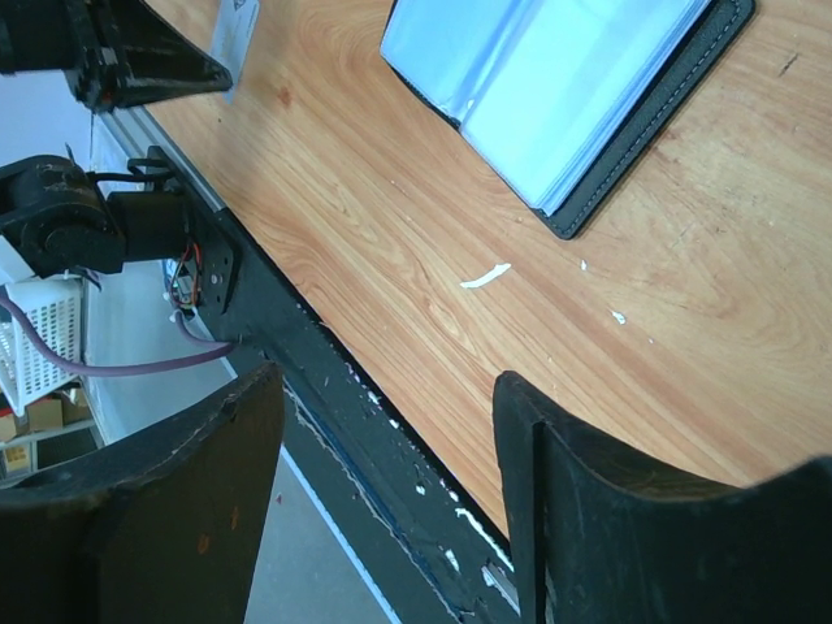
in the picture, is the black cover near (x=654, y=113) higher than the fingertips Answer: Yes.
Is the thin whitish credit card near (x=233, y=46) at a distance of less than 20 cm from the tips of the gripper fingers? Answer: No.
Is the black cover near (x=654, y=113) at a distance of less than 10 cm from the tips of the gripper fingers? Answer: No.
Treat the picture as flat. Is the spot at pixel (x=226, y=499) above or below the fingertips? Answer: Below.
